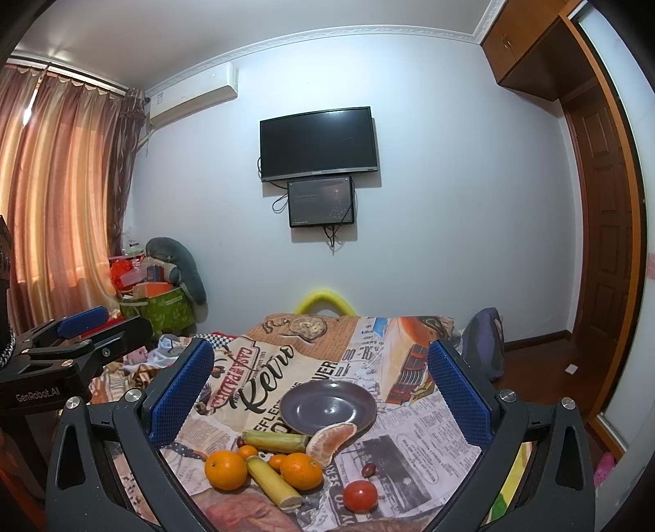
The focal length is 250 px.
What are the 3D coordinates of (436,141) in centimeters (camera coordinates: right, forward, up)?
(74.5, 134.4, 83.1)

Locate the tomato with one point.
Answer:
[359, 495]

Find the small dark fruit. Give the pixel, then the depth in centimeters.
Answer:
(369, 470), 29.2 centimeters

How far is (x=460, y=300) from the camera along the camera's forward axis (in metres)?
1.482

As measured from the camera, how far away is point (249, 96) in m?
1.481

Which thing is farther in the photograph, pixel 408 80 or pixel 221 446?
pixel 408 80

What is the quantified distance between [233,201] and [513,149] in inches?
79.92

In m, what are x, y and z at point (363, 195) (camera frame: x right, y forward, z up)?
(0.264, 1.485, 0.463)

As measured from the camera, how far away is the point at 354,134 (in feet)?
4.486

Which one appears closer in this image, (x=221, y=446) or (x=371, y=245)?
(x=221, y=446)

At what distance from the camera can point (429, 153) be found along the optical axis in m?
1.368

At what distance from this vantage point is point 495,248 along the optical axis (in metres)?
1.385

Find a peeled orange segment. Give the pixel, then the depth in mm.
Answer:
(332, 440), 345 mm

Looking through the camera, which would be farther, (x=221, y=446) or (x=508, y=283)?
(x=508, y=283)

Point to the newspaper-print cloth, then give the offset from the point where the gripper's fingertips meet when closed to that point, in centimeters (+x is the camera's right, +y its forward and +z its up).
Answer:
(409, 422), offset (17.0, 27.0, -25.1)

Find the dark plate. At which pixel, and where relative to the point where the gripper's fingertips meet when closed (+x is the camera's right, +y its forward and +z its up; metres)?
[328,405], offset (0.016, 0.352, -0.247)

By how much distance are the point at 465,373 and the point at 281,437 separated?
1.239 ft

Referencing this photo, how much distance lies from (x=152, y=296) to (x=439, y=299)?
6.080 feet

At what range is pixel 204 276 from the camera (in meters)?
1.747

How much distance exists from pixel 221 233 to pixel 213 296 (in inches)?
18.36

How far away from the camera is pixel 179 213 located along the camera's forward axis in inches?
67.25

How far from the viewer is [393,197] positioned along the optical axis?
1.455m
